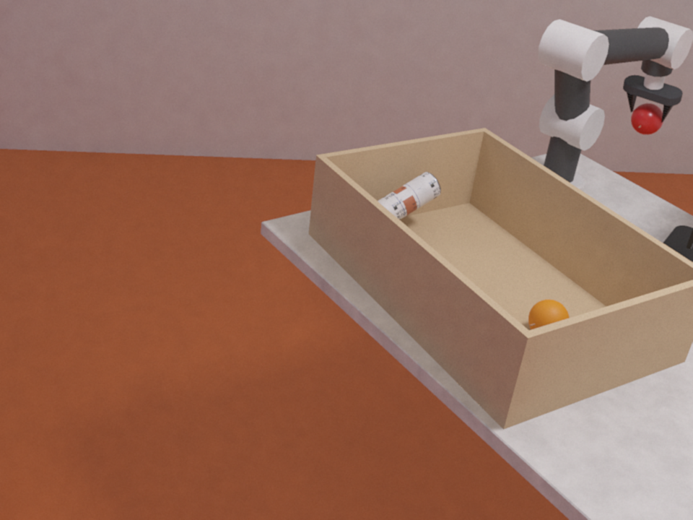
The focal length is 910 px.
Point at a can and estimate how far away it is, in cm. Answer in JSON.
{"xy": [412, 195], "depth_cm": 172.7}
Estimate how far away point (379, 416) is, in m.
2.73
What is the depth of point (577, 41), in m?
1.77
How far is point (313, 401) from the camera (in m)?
2.75
